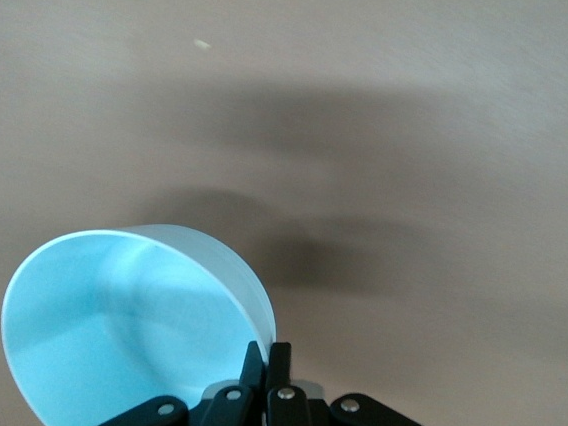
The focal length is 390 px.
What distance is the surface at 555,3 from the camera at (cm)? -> 17.9
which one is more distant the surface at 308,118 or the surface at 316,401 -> surface at 308,118
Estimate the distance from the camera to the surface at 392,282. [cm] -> 23.3
